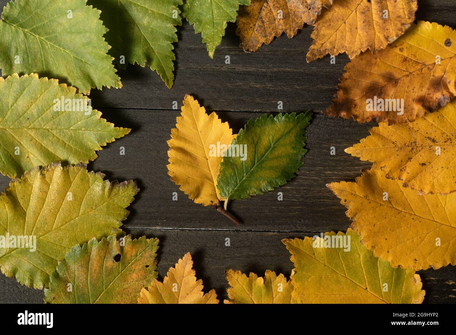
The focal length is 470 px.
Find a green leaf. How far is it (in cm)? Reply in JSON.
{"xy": [104, 271], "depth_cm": 23.0}
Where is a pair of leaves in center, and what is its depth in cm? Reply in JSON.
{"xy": [241, 157], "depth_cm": 22.7}
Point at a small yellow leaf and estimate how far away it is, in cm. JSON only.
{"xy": [198, 151], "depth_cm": 22.9}
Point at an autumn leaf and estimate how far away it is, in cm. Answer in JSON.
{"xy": [347, 272], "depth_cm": 22.7}
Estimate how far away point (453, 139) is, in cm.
21.8
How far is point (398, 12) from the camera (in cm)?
21.2
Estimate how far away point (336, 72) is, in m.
0.230
